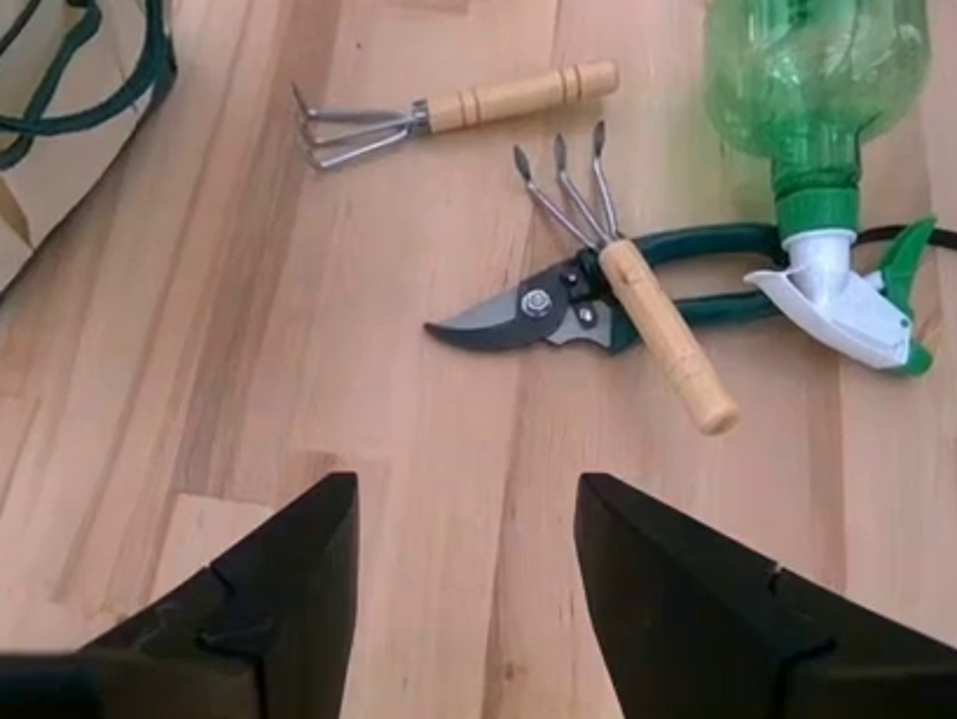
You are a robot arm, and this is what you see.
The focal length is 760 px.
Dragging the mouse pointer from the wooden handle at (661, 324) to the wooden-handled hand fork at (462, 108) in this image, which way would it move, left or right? left
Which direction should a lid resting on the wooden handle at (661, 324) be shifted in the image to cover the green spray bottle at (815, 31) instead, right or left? right
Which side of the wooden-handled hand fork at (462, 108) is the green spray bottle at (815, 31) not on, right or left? left
